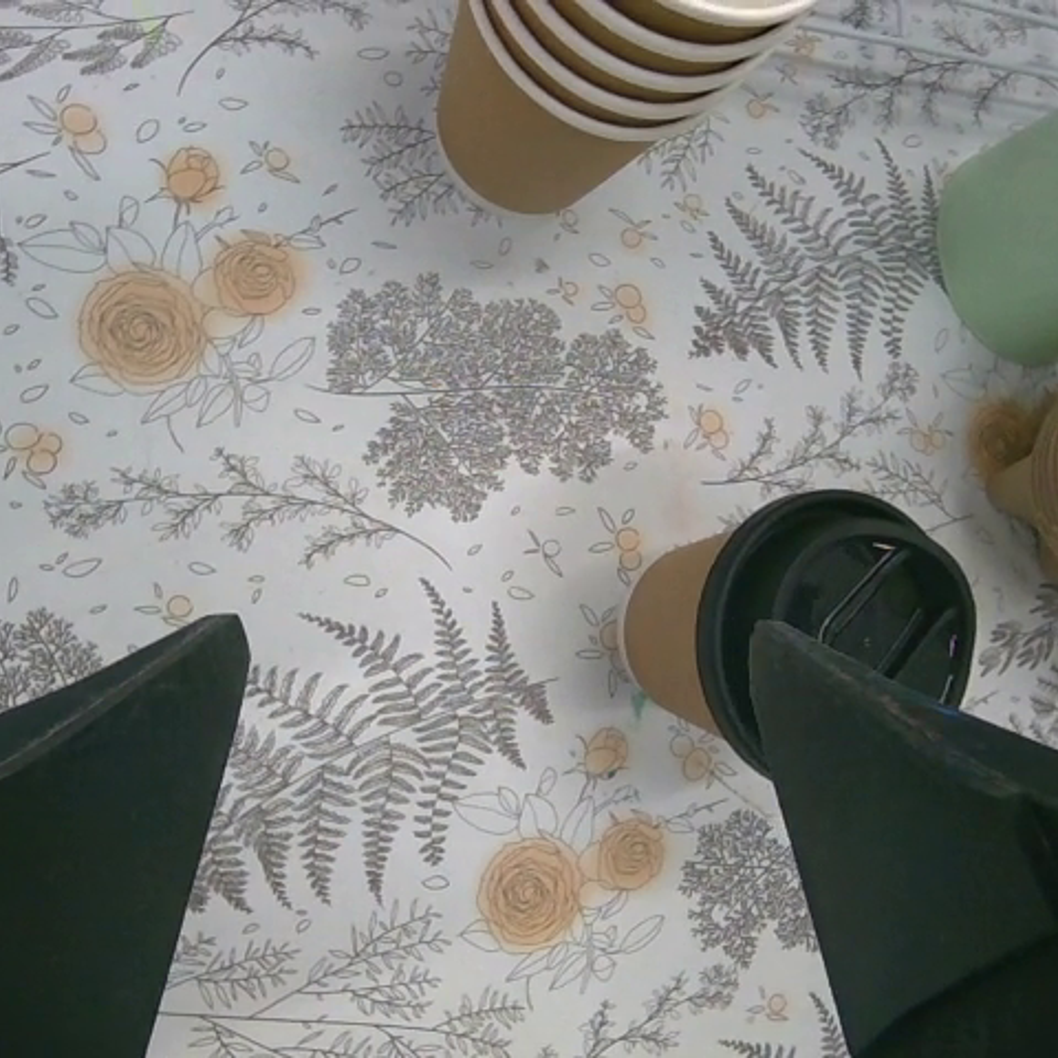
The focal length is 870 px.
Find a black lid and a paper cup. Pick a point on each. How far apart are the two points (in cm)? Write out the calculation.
Black lid: at (832, 563), depth ≈ 23.7 cm
Paper cup: at (523, 153), depth ≈ 26.9 cm
Difference in the image plane ≈ 15.2 cm
Depth difference = 26.9 − 23.7 = 3.2 cm
Distance = √(difference in the image plane² + depth difference²) = √(15.2² + 3.2²) = 15.5 cm
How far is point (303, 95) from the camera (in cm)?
30.6
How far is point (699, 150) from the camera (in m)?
0.356
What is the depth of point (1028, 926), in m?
0.071
